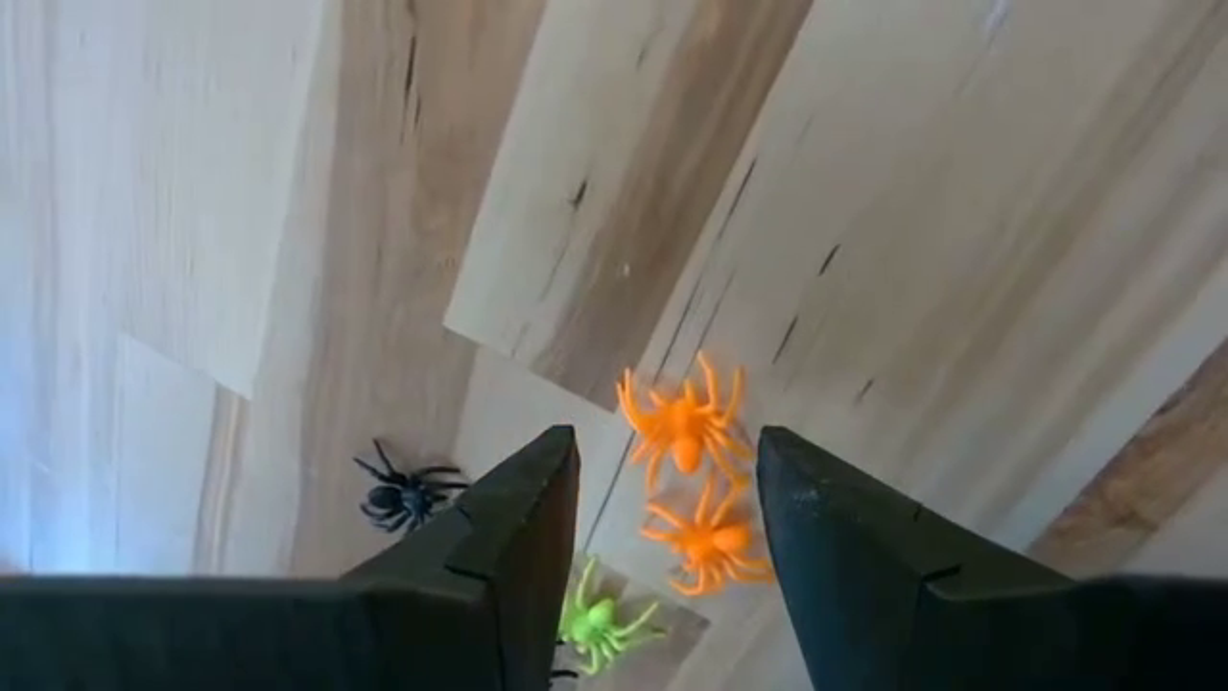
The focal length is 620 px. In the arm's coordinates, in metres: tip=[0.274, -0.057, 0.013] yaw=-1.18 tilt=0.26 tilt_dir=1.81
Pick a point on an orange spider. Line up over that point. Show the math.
Orange spider: pixel (684, 428)
Where the gripper would land: (694, 407)
Offset right in the image ≈ -0.002 m
Offset up in the image ≈ -0.006 m
Image right, in the arm's axes = (cos(yaw), sin(yaw)) = (cos(-1.18), sin(-1.18)) = (0.381, -0.925)
Image up, in the arm's axes = (-sin(yaw), cos(yaw)) = (0.925, 0.381)
Move = offset right × image right + offset up × image up = -0.002 × (0.381, -0.925) + (-0.006) × (0.925, 0.381) = (-0.006, 0.000) m
Target = tip + move = (0.274, -0.057) + (-0.006, 0.000) = (0.268, -0.057) m
Distance to move = √((-0.006)² + 0.000²) = 0.006 m
Lined up already (within 0.02 m)? 0.006 < 0.02, so yes
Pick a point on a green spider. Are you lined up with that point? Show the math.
Green spider: pixel (599, 640)
Where the gripper would land: (694, 407)
Offset right in the image ≈ -0.022 m
Offset up in the image ≈ -0.069 m
Image right, in the arm's axes = (cos(yaw), sin(yaw)) = (cos(-1.18), sin(-1.18)) = (0.381, -0.925)
Image up, in the arm's axes = (-sin(yaw), cos(yaw)) = (0.925, 0.381)
Move = offset right × image right + offset up × image up = -0.022 × (0.381, -0.925) + (-0.069) × (0.925, 0.381) = (-0.072, -0.006) m
Target = tip + move = (0.274, -0.057) + (-0.072, -0.006) = (0.202, -0.063) m
Distance to move = √((-0.072)² + (-0.006)²) = 0.072 m
Lined up (within 0.02 m)? 0.072 ≥ 0.02, so no
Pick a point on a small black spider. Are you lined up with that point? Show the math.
Small black spider: pixel (407, 496)
Where the gripper would land: (694, 407)
Offset right in the image ≈ -0.073 m
Offset up in the image ≈ -0.033 m
Image right, in the arm's axes = (cos(yaw), sin(yaw)) = (cos(-1.18), sin(-1.18)) = (0.381, -0.925)
Image up, in the arm's axes = (-sin(yaw), cos(yaw)) = (0.925, 0.381)
Move = offset right × image right + offset up × image up = -0.073 × (0.381, -0.925) + (-0.033) × (0.925, 0.381) = (-0.058, 0.055) m
Target = tip + move = (0.274, -0.057) + (-0.058, 0.055) = (0.216, -0.002) m
Distance to move = √((-0.058)² + 0.055²) = 0.080 m
Lined up (within 0.02 m)? 0.080 ≥ 0.02, so no
